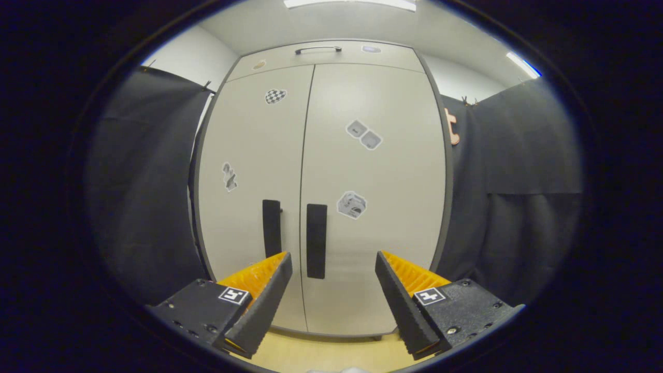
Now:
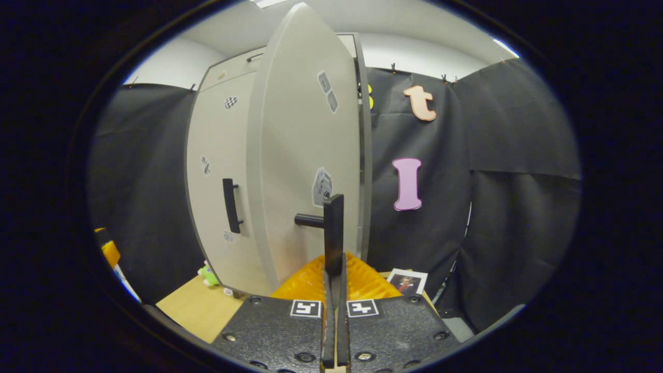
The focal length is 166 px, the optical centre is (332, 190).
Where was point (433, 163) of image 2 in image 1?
[457, 187]
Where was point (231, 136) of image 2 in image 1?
[276, 140]
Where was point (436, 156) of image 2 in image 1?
[460, 179]
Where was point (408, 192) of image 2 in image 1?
hidden
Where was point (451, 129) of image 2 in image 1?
[471, 152]
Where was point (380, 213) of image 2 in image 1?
hidden
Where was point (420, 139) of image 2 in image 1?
hidden
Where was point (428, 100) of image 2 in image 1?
[452, 123]
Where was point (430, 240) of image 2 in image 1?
[448, 262]
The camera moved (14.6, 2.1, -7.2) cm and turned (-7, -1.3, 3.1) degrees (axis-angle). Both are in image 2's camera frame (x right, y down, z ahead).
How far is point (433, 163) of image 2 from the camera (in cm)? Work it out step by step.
In image 1: (457, 187)
Lens distortion: too large to triangulate
Depth by eye ≈ 79.4 cm
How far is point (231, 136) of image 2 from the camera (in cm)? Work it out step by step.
In image 1: (276, 140)
Lens distortion: too large to triangulate
Depth by eye ≈ 33.3 cm
